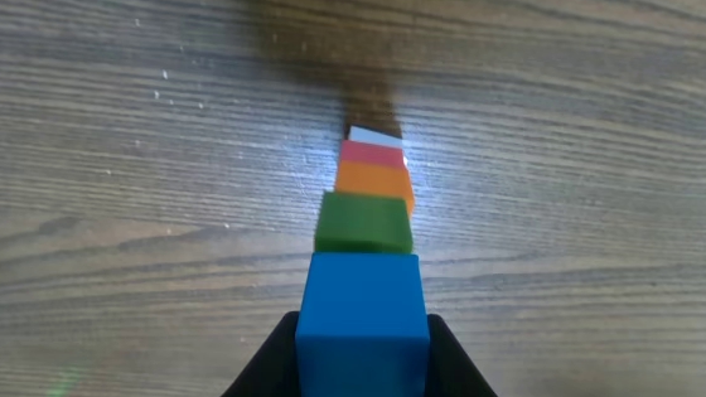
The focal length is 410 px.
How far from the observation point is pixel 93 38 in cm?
18.4

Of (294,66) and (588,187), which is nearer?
(294,66)

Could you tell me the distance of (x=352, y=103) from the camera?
194 mm

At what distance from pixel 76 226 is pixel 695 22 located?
0.316 m

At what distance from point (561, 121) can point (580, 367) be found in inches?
6.76

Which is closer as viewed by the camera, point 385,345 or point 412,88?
point 385,345

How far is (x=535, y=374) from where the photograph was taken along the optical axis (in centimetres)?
26.9

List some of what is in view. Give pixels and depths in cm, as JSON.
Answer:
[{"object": "blue cube", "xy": [362, 313], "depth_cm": 8.1}]

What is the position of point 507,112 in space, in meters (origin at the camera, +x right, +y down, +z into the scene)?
(0.073, -0.040, 0.194)

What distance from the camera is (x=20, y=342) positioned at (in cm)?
26.6

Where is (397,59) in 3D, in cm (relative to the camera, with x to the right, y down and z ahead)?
(2.0, -6.2, 18.5)

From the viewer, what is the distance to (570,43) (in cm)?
18.0

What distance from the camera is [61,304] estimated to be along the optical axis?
0.251 meters

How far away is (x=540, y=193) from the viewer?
211 mm

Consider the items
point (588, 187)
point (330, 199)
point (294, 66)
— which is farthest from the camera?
point (588, 187)

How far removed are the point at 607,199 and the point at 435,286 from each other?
10.2cm

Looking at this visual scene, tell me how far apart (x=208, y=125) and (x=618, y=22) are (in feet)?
0.620

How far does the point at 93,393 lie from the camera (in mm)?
287
